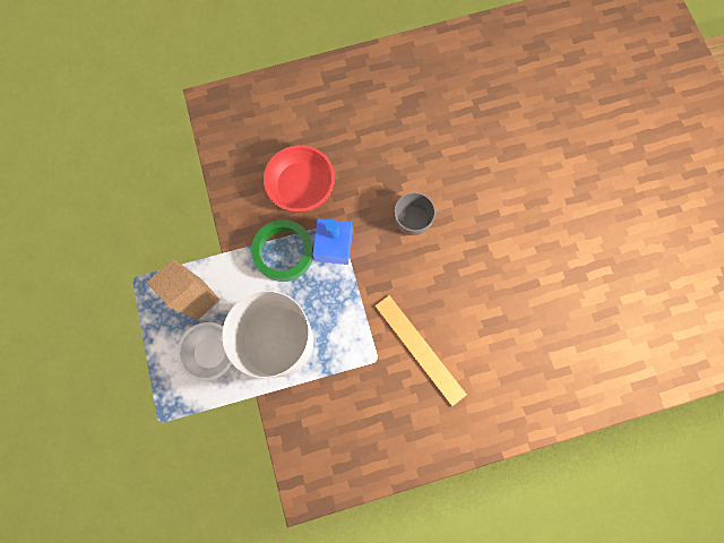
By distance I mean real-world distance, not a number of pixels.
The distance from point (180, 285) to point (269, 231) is 7 in.
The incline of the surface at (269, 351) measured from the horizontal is 0°.
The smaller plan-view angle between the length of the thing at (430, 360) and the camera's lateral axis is 53°.
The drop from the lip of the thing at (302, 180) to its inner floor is 1 in.
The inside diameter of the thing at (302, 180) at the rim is 4 in.
